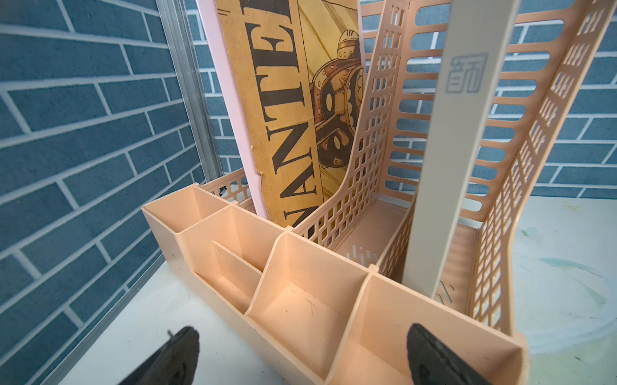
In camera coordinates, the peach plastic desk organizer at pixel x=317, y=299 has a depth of 205 mm.
